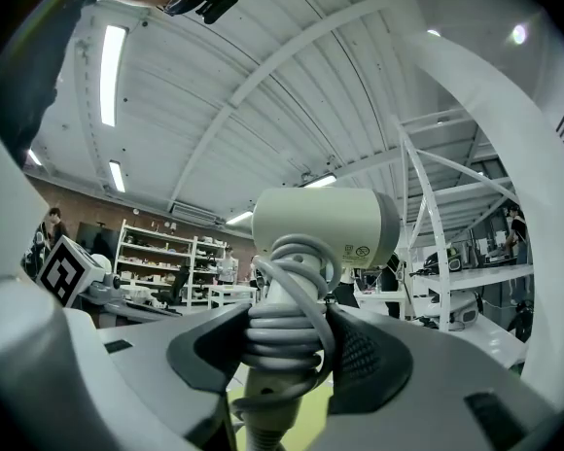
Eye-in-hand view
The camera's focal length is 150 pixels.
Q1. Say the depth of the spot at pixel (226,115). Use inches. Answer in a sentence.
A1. From where the picture was taken, the spot at pixel (226,115) is about 54.0 in away.

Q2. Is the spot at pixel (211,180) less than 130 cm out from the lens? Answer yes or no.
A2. no

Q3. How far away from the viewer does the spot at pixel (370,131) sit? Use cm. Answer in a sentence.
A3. In this image, the depth of the spot at pixel (370,131) is roughly 165.0 cm.

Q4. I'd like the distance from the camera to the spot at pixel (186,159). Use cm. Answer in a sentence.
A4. The depth of the spot at pixel (186,159) is 225.0 cm.

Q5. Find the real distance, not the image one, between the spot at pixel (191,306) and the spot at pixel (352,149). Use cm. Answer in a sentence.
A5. The distance of the spot at pixel (191,306) from the spot at pixel (352,149) is about 503.8 cm.

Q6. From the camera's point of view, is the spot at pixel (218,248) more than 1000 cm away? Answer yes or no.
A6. no

